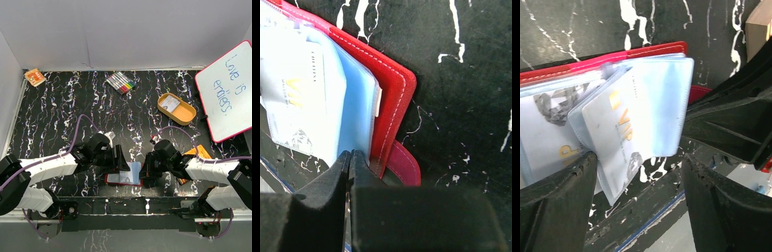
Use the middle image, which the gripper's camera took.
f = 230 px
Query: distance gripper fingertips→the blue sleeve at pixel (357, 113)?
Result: Close to 3.6 centimetres.
